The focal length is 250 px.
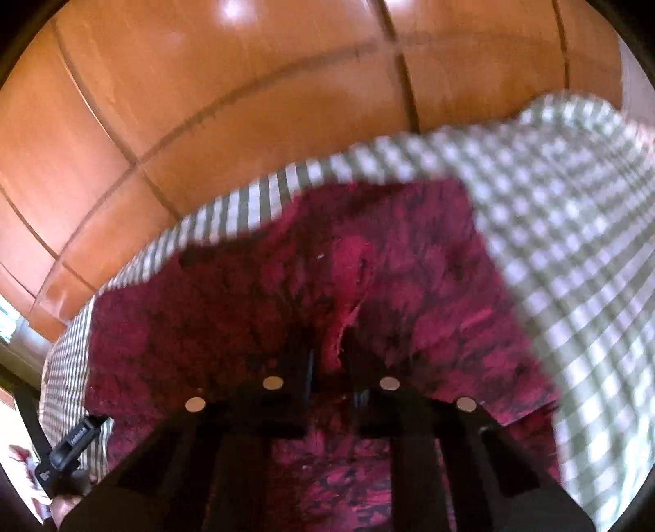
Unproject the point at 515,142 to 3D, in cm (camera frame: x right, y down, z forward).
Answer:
(23.0, -16.0, 21.7)

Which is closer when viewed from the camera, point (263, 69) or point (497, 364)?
point (497, 364)

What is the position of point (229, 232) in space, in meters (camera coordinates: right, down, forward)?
(-0.115, -0.048, 0.279)

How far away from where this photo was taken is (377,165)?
0.253 meters

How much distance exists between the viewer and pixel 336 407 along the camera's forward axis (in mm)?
106

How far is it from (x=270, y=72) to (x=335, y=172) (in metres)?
0.157

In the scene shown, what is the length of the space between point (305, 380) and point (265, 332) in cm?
9.7

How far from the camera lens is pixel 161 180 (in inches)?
12.12

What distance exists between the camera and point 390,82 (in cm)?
26.0

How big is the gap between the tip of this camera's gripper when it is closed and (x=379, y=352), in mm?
30

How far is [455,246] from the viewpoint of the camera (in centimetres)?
14.4

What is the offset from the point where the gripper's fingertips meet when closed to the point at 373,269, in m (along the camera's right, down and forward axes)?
(0.028, -0.039, 0.030)

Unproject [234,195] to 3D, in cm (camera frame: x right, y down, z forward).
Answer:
(-13.2, -11.0, 33.1)

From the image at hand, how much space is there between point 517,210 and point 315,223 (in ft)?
0.613

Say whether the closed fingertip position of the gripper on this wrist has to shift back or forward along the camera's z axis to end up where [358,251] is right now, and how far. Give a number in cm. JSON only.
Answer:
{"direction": "forward", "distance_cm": 3.4}

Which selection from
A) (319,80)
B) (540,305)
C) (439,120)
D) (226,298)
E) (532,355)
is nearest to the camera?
(532,355)

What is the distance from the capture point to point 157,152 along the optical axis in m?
0.274

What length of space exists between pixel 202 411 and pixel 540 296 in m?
0.199

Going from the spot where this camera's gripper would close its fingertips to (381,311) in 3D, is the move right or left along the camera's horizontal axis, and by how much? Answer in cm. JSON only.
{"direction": "right", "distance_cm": 3.0}

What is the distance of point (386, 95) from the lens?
0.908 ft

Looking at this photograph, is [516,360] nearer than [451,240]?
Yes

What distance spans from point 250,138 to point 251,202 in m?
0.093

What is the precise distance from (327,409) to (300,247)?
123 millimetres

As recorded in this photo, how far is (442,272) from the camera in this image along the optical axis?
0.467 feet

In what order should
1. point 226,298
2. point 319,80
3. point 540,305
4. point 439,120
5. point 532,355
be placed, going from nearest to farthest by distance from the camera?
point 532,355, point 540,305, point 226,298, point 319,80, point 439,120

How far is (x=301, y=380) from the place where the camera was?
0.078 m

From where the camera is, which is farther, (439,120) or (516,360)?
(439,120)
